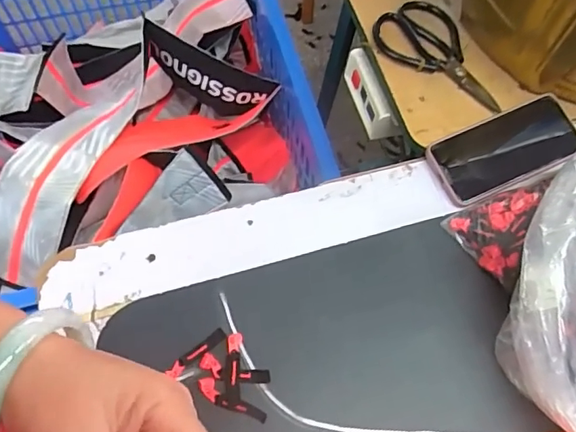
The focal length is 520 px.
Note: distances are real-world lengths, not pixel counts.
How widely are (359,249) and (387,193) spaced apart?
7.1cm

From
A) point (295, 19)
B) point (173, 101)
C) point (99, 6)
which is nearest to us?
point (173, 101)

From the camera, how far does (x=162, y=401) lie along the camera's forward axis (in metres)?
0.223

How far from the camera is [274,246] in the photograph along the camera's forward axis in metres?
0.520

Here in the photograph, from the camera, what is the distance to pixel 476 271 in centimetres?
52.0

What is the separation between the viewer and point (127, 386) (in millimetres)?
223

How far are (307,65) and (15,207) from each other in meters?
0.961

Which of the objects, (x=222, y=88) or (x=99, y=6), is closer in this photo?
(x=222, y=88)

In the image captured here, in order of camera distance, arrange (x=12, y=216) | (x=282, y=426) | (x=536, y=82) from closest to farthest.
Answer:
(x=282, y=426) < (x=536, y=82) < (x=12, y=216)

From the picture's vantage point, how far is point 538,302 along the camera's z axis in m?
0.427

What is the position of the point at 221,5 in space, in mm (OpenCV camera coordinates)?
(-126, -396, 974)

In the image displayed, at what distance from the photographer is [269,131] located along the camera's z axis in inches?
42.22

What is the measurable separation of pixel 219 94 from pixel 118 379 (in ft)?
2.493

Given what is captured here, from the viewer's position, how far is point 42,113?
974 millimetres

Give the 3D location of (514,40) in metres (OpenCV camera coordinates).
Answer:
(0.257, -0.200, 0.587)

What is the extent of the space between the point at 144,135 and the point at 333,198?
41.6 cm

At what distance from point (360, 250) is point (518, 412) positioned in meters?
0.202

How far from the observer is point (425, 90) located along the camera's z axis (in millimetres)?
597

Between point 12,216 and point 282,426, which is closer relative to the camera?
point 282,426

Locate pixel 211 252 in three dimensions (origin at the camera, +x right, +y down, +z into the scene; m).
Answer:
(-0.076, 0.037, 0.513)

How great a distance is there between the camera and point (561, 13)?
51.7cm

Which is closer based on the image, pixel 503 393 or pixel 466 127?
pixel 503 393

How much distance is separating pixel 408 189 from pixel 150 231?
0.272 m
